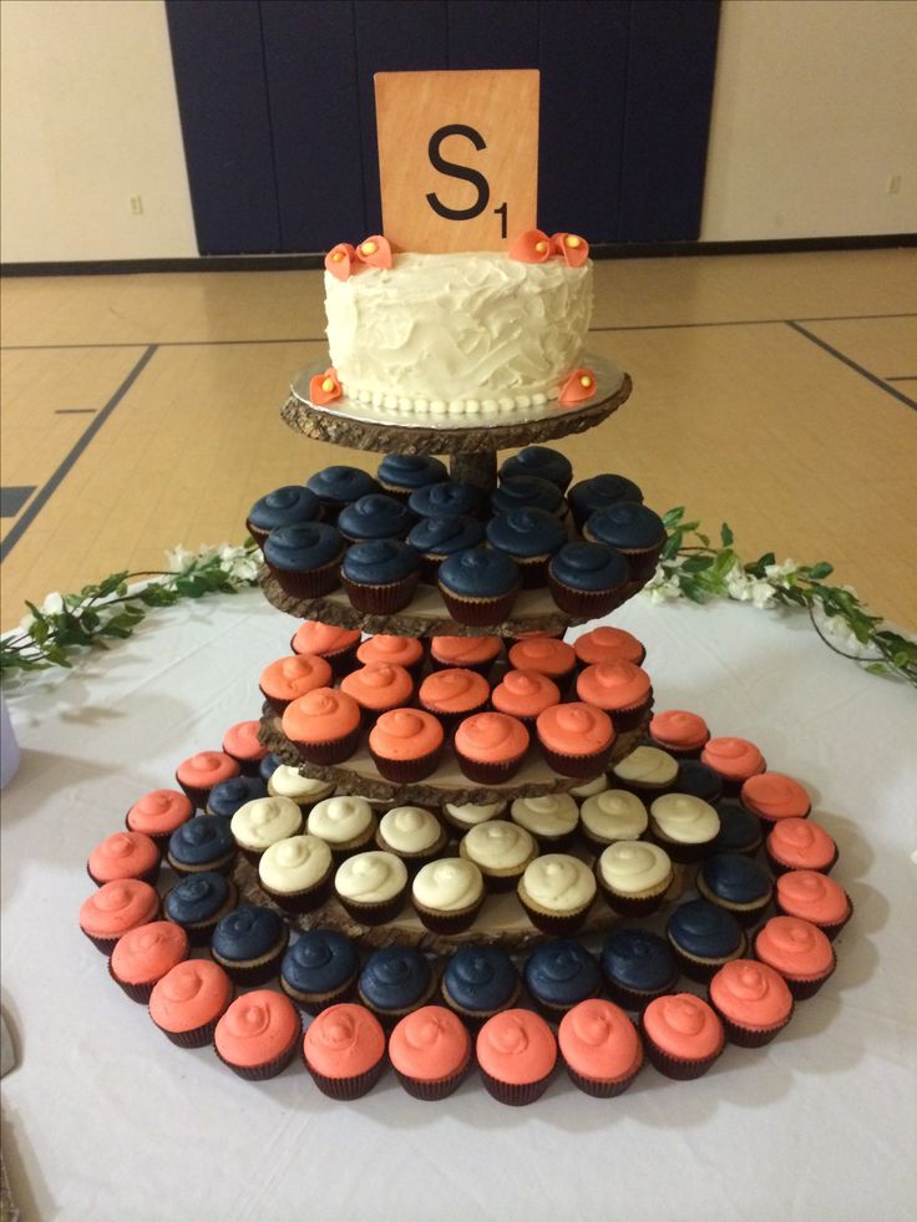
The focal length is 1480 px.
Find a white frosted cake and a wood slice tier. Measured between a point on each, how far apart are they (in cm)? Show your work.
White frosted cake: at (457, 331), depth: about 113.8 cm
Wood slice tier: at (411, 932), depth: about 129.6 cm
Gap in the image plane: about 49.8 cm
Depth gap = 129.6 - 113.8 = 15.8 cm
Distance = sqrt(gap in the image plane^2 + depth gap^2) = sqrt(49.8^2 + 15.8^2) = 52.2 cm
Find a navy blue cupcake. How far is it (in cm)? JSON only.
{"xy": [395, 983], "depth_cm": 122.8}
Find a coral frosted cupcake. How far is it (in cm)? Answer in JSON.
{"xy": [599, 1048], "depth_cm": 117.4}
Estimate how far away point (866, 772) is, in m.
1.502
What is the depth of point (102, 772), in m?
1.539
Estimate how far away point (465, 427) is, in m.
1.133
